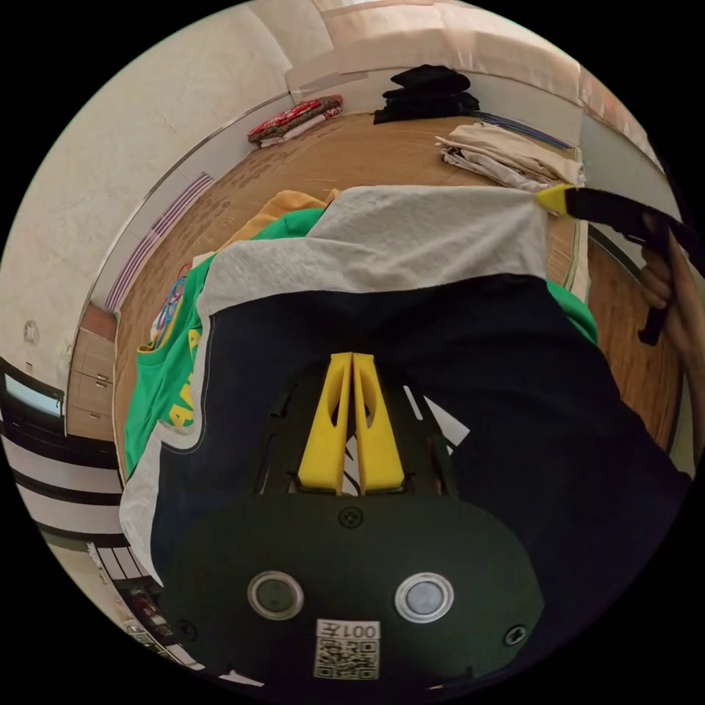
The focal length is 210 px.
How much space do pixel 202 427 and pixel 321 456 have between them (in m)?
0.24

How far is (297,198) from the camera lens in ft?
0.96

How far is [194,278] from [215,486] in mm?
348

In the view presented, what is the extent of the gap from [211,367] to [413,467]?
0.23m

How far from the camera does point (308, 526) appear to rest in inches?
1.71

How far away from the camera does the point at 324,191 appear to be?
1.411 ft

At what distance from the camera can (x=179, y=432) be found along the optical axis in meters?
0.24

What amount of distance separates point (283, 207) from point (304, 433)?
0.39 metres

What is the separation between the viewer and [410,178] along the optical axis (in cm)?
35.7

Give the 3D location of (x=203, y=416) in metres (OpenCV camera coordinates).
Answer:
(-0.187, 0.070, 0.206)

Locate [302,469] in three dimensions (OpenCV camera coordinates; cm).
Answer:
(-1.9, 3.8, 6.4)

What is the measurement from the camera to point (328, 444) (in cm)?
7.3

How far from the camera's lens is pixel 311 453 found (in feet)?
0.23

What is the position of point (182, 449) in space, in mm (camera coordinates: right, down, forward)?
(-252, 132, 219)

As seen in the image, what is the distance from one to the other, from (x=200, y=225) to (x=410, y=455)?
1.18m

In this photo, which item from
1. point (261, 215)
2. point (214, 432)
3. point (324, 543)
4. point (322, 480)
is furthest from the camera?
point (261, 215)

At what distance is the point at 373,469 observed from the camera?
65mm

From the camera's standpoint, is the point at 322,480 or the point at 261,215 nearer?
the point at 322,480

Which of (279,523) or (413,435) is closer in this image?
(279,523)

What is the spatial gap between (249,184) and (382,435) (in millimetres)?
1130

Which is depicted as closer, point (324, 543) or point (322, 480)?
point (324, 543)

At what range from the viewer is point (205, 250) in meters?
0.54

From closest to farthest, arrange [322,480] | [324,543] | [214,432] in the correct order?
1. [324,543]
2. [322,480]
3. [214,432]
